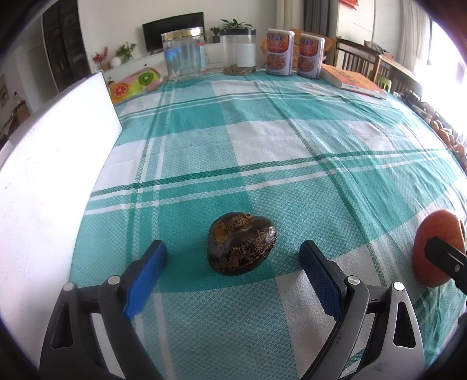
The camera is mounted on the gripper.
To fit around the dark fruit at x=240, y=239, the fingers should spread 0.04 meters.
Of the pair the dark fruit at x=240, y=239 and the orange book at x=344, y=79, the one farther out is the orange book.
